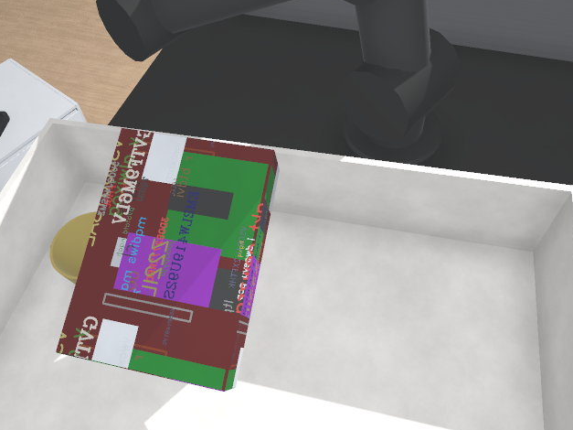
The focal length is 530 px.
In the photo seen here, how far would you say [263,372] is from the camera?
0.566 m

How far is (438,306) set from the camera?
0.602 metres

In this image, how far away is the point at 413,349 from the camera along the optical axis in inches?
22.64

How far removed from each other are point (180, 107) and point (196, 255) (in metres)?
0.384

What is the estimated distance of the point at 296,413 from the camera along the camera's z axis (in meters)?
0.542

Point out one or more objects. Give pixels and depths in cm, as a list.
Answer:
- box (174, 259): 49.3 cm

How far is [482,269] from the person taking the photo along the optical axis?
625 millimetres

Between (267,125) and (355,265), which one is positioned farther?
(267,125)

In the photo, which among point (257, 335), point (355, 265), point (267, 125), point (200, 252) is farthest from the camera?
point (267, 125)

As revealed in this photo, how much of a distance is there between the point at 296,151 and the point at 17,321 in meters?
0.382

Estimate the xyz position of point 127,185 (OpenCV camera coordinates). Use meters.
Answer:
(-0.158, -0.029, 0.515)

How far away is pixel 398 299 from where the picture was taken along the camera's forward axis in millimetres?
608

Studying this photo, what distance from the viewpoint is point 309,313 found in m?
0.602

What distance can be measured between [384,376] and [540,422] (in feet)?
0.489

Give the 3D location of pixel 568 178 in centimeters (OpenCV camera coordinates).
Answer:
(36.1, -4.7, 69.6)

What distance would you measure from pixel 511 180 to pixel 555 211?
0.209ft

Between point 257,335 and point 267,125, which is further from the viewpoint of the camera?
point 267,125

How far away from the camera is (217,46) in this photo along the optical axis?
2.916 ft
